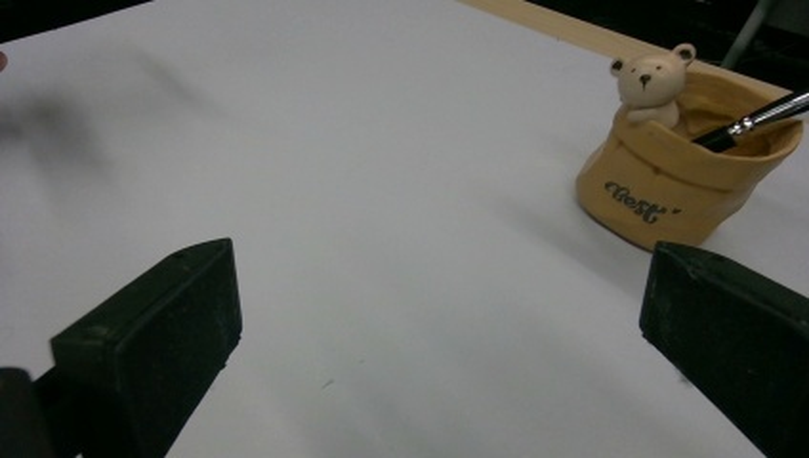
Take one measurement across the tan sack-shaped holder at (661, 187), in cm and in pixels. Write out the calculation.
True size: about 6.7 cm
Edges: (644, 122), (739, 208)
Size in pixels = sqrt((739 - 644)^2 + (208 - 122)^2) = 128 px
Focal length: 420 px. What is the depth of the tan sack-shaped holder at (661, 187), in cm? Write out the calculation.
Distance = focal length * true size / size in pixels = 420 * 6.7 / 128 = 22.0 cm
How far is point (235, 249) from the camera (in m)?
0.255
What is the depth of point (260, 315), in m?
0.224
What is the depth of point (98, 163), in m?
0.312
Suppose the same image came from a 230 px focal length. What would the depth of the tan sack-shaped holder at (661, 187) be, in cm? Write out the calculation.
Distance = focal length * true size / size in pixels = 230 * 6.7 / 128 = 12.0 cm
